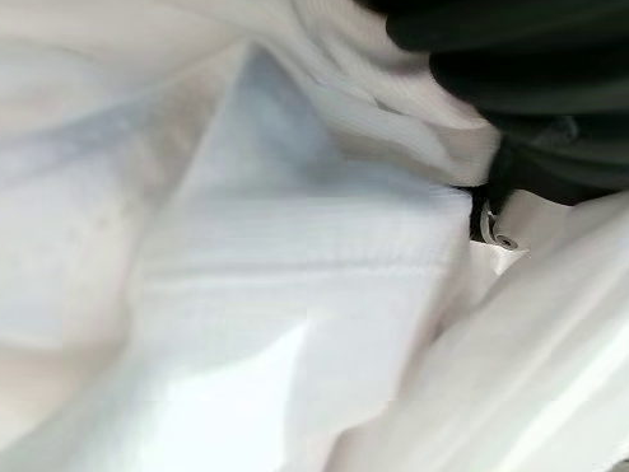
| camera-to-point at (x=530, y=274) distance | 101 millimeters |
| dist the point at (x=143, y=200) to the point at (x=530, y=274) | 102 millimeters |
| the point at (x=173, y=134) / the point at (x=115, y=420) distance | 72 millimeters |
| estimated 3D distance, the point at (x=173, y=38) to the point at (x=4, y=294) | 82 millimeters |
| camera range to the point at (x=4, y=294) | 108 millimeters |
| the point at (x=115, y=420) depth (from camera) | 94 millimeters |
